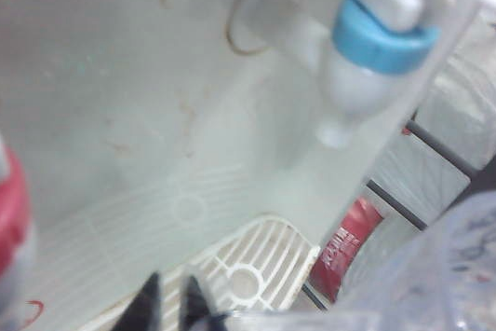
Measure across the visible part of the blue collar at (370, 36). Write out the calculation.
Physical span ~ 2.3 cm
Edge pixels: (334, 21), (423, 58)
Apparent span = sqrt((423 - 334)**2 + (58 - 21)**2) = 96 px
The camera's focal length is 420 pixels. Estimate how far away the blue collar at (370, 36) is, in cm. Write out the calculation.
Depth = focal length * physical span / apparent span = 420 * 2.3 / 96 = 10.1 cm
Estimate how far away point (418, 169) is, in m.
0.447
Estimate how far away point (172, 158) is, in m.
0.163
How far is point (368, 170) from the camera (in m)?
0.212
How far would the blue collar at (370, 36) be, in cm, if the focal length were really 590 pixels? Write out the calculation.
Depth = focal length * physical span / apparent span = 590 * 2.3 / 96 = 14.1 cm
